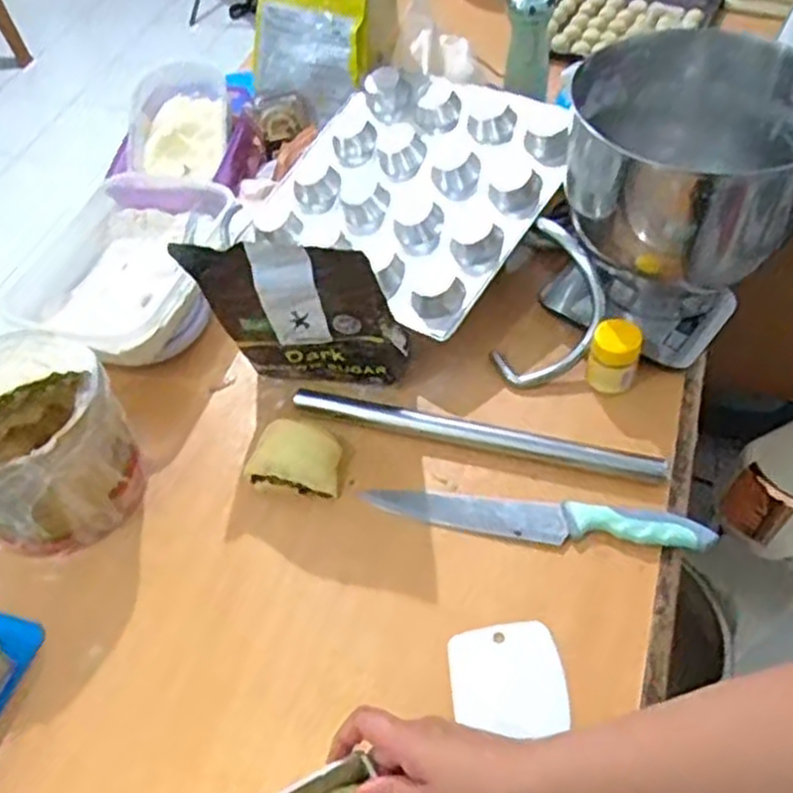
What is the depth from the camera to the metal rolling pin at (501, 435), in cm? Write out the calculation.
Edge pixels: (291, 399), (668, 473)
Actual size across the line of sight ≈ 35.8 cm
Size in the image = √((668 - 291)² + (473 - 399)²) = 384 px
Focal length ≈ 790 px
Distance from the camera = focal length · actual size / size in the image = 790 · 35.8 / 384 = 73.7 cm
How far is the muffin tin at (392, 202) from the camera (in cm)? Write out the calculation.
Edge pixels: (556, 106), (399, 324)
Actual size across the line of sight ≈ 29.5 cm
Size in the image = √((556 - 399)² + (324 - 106)²) = 269 px
Distance from the camera = focal length · actual size / size in the image = 790 · 29.5 / 269 = 86.6 cm
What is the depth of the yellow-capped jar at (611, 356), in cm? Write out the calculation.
Edge pixels: (623, 318), (605, 394)
Actual size across the line of sight ≈ 7.5 cm
Size in the image = √((623 - 605)² + (394 - 318)²) = 78 px
Distance from the camera = focal length · actual size / size in the image = 790 · 7.5 / 78 = 76.0 cm
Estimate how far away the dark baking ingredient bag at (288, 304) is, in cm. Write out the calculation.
Edge pixels: (169, 246), (404, 373)
Actual size across the line of sight ≈ 24.4 cm
Size in the image = √((404 - 169)² + (373 - 246)²) = 267 px
Distance from the camera = focal length · actual size / size in the image = 790 · 24.4 / 267 = 72.2 cm
